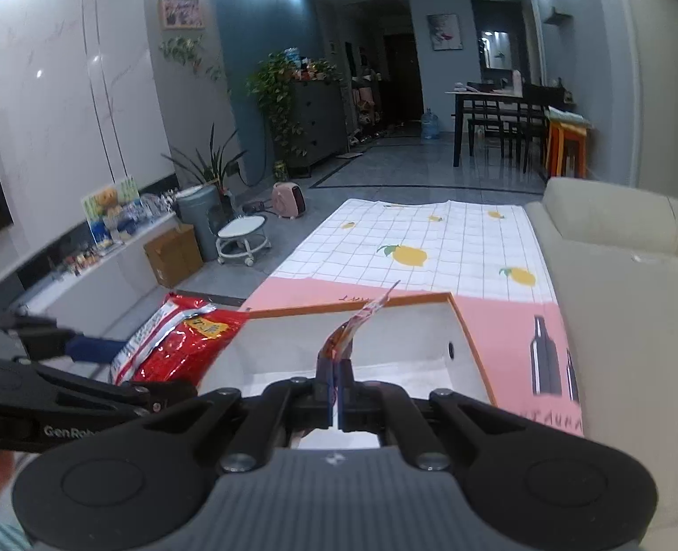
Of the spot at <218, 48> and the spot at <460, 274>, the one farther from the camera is the spot at <218, 48>.
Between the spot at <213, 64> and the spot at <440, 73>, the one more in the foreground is the spot at <213, 64>.
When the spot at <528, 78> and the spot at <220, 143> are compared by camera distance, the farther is the spot at <528, 78>.
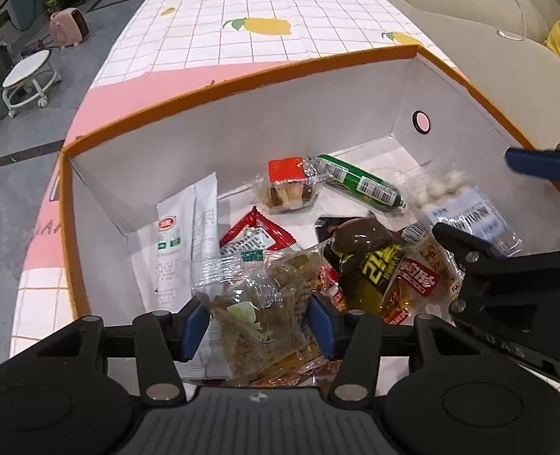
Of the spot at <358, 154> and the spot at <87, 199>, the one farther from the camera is the spot at <358, 154>.
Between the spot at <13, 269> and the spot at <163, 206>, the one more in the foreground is the spot at <163, 206>.
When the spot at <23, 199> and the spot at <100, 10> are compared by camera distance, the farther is the spot at <100, 10>.
